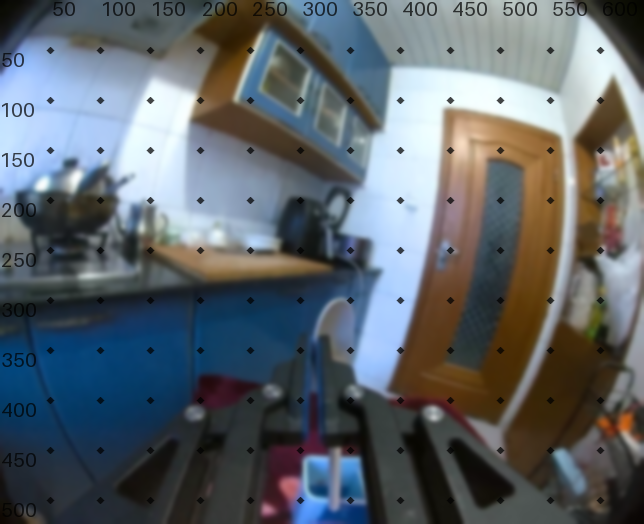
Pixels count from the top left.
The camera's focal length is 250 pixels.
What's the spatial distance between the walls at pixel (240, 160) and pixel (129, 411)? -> Best guess: 1096 mm.
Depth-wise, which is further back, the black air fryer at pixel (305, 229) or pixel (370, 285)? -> I'd go with pixel (370, 285).
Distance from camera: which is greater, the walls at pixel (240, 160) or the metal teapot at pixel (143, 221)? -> the walls
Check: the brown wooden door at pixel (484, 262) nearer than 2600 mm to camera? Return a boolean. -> True
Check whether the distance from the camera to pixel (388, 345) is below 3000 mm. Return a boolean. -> True
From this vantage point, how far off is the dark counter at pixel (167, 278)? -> It's about 445 mm away.
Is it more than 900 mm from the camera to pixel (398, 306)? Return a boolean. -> True
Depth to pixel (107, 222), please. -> Pixel (107, 222) sits about 444 mm away.
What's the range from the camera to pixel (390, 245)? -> Pixel (390, 245) sits about 1527 mm away.
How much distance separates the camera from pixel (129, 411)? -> Roughly 354 mm.
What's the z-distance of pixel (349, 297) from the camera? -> Estimated at 1253 mm.
